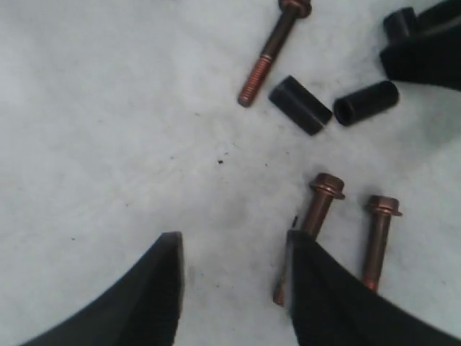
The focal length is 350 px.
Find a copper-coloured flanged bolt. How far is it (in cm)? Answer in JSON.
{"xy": [383, 208], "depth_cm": 20.4}
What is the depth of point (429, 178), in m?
0.230
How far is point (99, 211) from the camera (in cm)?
18.1
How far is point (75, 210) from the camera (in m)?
0.179
